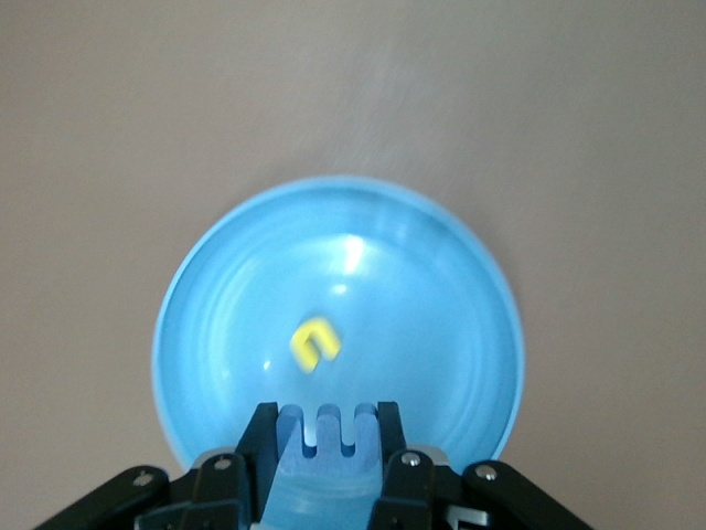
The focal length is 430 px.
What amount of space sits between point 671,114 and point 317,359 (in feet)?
0.809

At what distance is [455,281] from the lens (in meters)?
0.238

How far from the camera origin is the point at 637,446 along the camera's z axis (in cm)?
24.8

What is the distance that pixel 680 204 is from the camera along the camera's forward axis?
0.799 feet

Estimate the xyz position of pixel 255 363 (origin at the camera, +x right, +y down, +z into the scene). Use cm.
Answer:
(-5.8, 5.7, 24.8)

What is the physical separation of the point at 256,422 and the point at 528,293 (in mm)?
174

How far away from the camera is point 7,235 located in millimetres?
254

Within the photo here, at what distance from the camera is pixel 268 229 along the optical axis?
238mm

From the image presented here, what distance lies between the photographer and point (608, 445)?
0.249 meters

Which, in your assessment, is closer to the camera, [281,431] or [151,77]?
[281,431]

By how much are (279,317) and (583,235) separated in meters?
0.182

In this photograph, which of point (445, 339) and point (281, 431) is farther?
point (445, 339)

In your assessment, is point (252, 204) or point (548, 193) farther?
point (548, 193)

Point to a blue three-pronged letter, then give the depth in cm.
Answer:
[328, 442], 14.6 cm

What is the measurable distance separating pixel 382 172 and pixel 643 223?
154 mm

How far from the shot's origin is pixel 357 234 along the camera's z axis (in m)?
0.242

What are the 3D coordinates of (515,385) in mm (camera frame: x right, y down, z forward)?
(85, 63, 226)

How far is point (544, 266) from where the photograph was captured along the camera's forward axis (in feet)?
0.809
